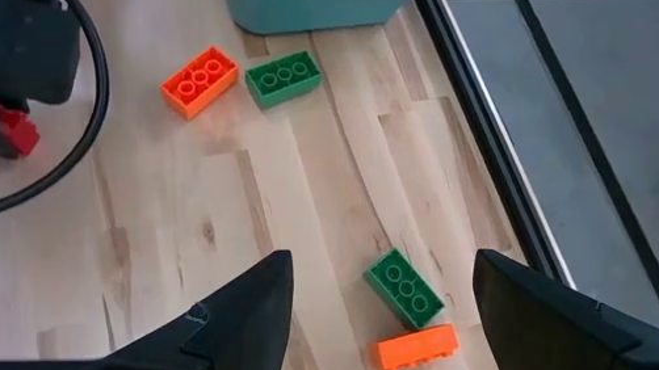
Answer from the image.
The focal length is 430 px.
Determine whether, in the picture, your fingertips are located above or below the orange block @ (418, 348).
The fingertips appear above the orange block @ (418, 348) in the picture.
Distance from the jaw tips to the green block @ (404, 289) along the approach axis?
Roughly 21.0 centimetres.
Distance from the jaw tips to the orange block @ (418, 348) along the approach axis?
Roughly 17.0 centimetres.
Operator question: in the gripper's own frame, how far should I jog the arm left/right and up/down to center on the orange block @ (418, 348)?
The gripper should go 3.8 centimetres to the right and 16.6 centimetres down.
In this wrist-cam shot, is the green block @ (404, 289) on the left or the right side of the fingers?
Right.
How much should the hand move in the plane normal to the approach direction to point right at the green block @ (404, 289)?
The in-plane displacement from the gripper axis to the green block @ (404, 289) amounts to 3.1 centimetres to the right and 13.9 centimetres down.
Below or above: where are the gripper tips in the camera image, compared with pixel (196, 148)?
In the camera image, the gripper tips are below pixel (196, 148).
